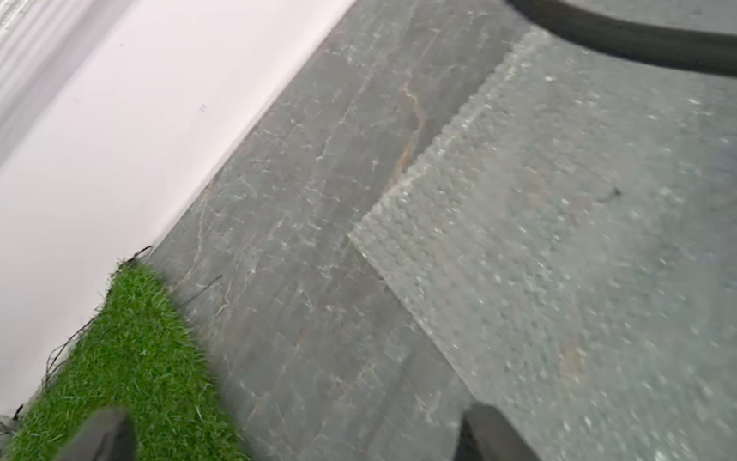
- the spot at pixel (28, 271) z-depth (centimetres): 54.7
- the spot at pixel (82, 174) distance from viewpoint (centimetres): 53.0
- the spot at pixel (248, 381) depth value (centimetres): 45.4
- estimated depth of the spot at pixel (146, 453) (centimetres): 44.6
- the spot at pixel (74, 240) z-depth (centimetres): 55.7
